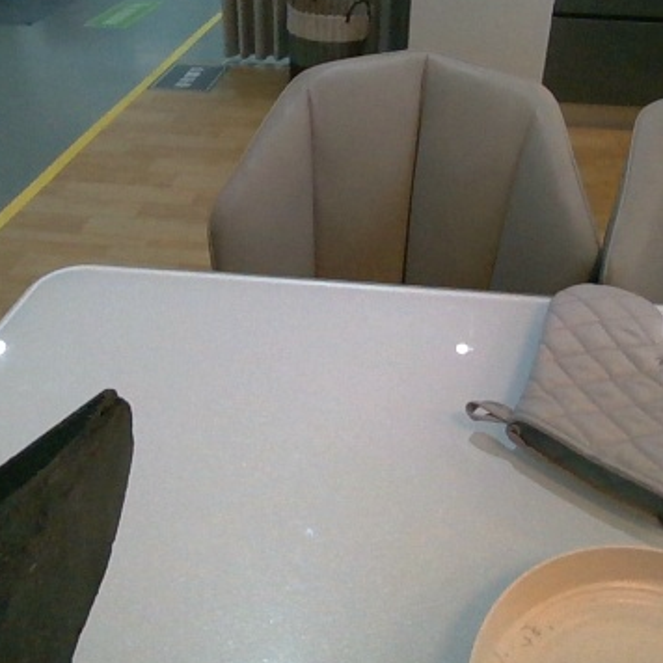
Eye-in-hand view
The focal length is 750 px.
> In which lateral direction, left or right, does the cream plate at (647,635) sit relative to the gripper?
right
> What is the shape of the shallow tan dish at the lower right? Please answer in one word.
Round
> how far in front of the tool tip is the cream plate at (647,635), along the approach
189 mm
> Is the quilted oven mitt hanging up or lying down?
Lying down on the table
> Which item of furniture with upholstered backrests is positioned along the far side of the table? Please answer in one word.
Chairs
